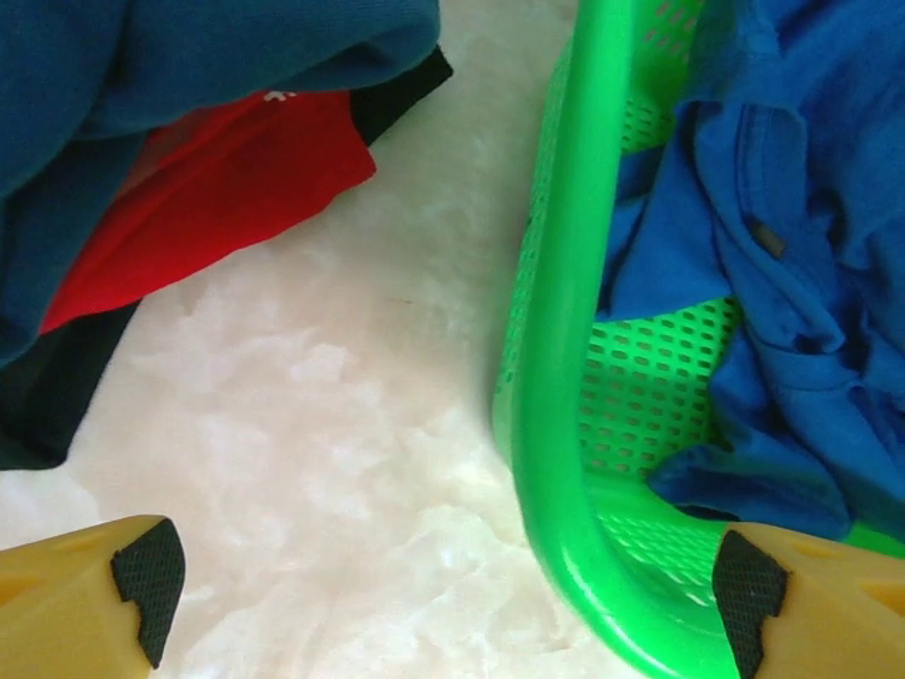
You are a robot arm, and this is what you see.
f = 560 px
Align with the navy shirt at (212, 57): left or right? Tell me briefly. The navy shirt at (212, 57) lies to the gripper's left.
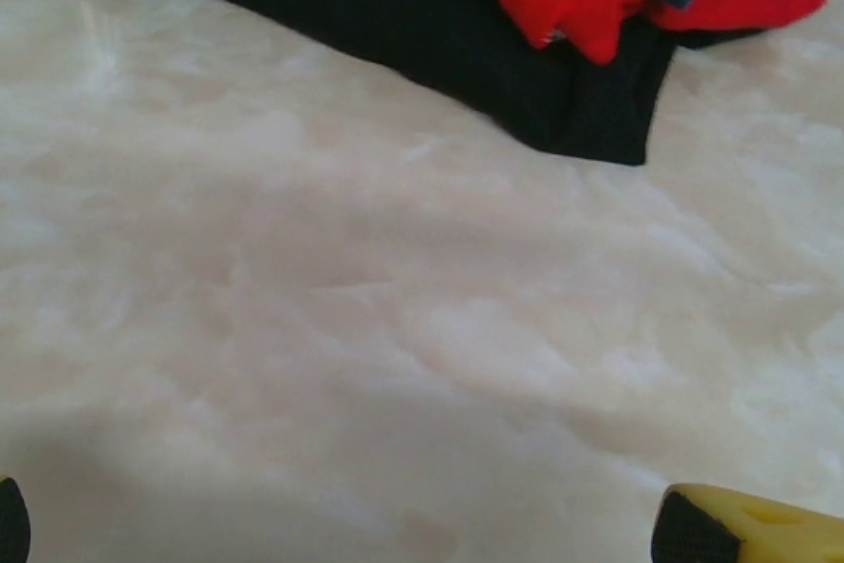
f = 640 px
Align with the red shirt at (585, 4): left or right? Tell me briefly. The red shirt at (585, 4) lies to the gripper's right.
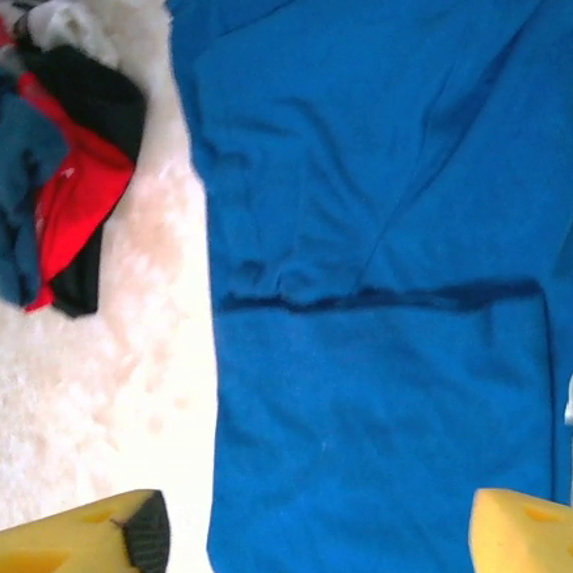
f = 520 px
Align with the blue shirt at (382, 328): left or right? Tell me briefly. The blue shirt at (382, 328) lies to the gripper's right.
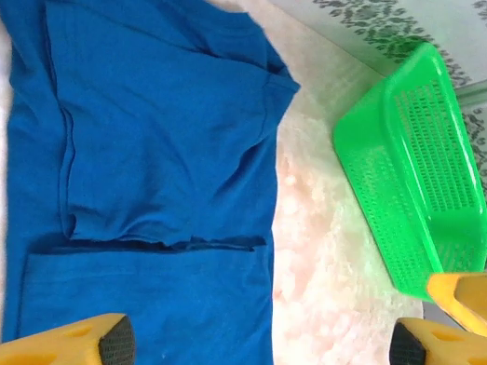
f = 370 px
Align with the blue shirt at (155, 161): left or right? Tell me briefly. The blue shirt at (155, 161) lies to the gripper's left.
